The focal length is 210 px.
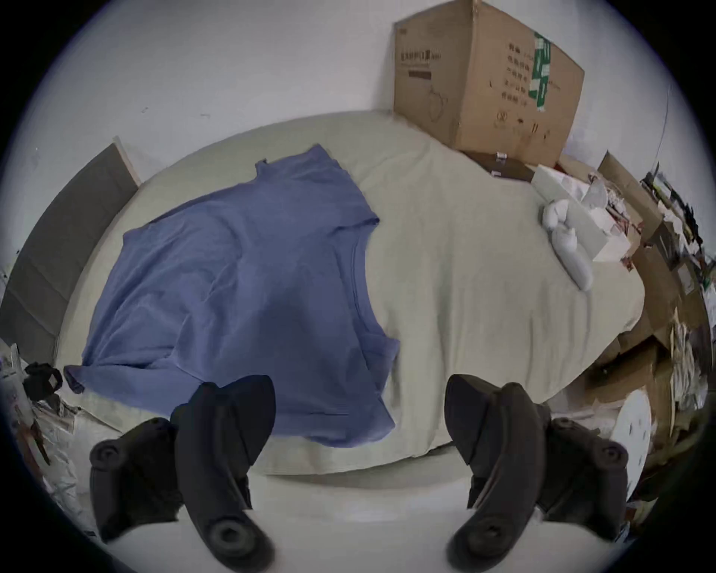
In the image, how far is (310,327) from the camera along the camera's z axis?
21.5 cm

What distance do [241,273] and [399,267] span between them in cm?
20.9

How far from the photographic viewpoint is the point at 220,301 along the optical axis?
0.236 meters

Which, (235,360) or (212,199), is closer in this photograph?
(235,360)

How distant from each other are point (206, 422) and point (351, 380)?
146 mm

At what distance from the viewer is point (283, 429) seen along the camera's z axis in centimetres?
15.3

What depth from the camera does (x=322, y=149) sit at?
0.455 m

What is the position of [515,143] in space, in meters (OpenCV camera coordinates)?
(0.513, -0.468, 0.455)

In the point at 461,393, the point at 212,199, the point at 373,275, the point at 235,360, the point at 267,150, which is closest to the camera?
the point at 461,393

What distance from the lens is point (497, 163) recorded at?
0.451m

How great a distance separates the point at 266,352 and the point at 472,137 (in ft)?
2.338

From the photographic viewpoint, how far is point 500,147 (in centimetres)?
47.7

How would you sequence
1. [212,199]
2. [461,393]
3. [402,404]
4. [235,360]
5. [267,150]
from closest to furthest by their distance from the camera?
[461,393] < [402,404] < [235,360] < [212,199] < [267,150]

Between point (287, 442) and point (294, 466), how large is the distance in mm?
24

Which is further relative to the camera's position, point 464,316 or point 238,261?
point 238,261

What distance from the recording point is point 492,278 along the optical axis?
242 mm

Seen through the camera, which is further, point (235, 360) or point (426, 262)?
point (426, 262)

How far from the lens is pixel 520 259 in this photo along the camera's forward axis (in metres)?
0.260

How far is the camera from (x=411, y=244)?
0.275 metres

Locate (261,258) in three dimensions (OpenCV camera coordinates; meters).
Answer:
(-0.132, -0.039, 0.270)

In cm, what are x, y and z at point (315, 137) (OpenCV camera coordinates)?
(-13.2, -46.5, 54.5)

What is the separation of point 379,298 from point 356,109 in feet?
3.441

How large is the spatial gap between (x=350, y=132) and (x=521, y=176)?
0.526 meters
